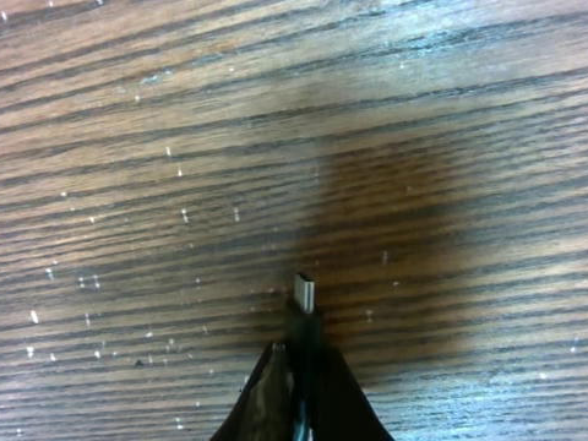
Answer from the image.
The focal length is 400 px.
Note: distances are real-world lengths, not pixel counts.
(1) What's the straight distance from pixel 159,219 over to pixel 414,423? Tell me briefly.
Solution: Approximately 8.2 cm.
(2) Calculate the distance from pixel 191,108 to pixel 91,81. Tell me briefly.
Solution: Approximately 2.5 cm.
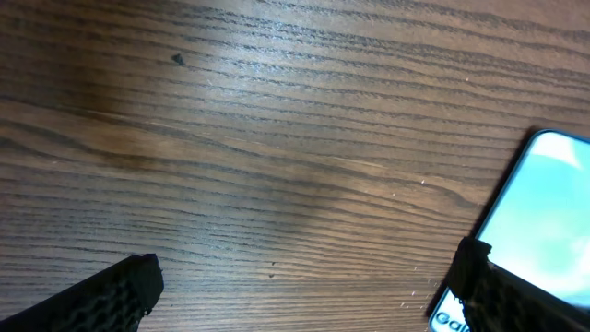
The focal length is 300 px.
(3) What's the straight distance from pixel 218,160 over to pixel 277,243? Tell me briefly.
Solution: Approximately 5.4 cm.
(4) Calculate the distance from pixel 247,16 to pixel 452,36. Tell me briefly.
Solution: Approximately 9.7 cm.
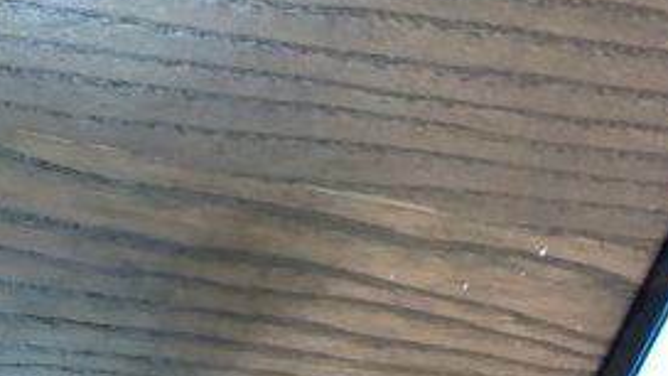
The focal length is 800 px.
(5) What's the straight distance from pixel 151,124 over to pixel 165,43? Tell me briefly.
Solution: Approximately 1.3 cm.
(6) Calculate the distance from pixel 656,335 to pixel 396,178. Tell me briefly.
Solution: Approximately 8.2 cm.
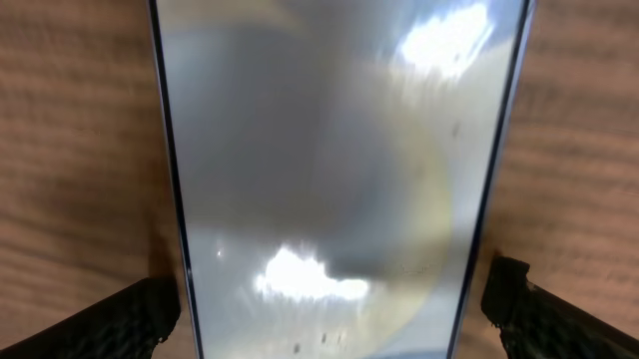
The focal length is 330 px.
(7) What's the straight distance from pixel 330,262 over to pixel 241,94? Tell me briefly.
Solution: Approximately 5.2 cm.
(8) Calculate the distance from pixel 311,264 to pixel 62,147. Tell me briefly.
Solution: Approximately 7.2 cm.
